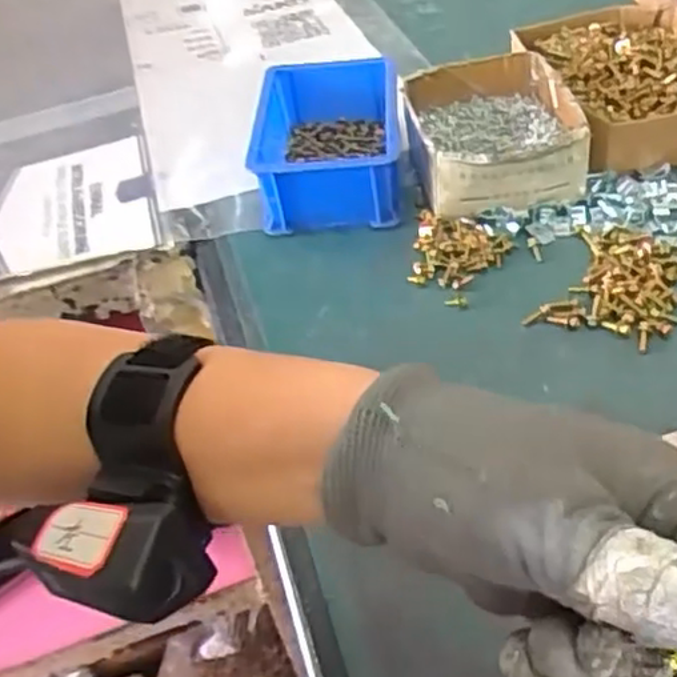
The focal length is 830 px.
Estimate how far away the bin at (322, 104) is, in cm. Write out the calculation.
Opposite edges: (322, 62), (322, 231)
Real size ~ 11.8 cm
Size in pixels = 231 - 62 = 169 px
Depth = focal length * real size / size in pixels = 830 * 11.8 / 169 = 58.0 cm
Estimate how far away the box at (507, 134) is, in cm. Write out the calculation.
Opposite edges: (407, 134), (590, 134)
Real size ~ 12.7 cm
Size in pixels = 590 - 407 = 183 px
Depth = focal length * real size / size in pixels = 830 * 12.7 / 183 = 57.6 cm
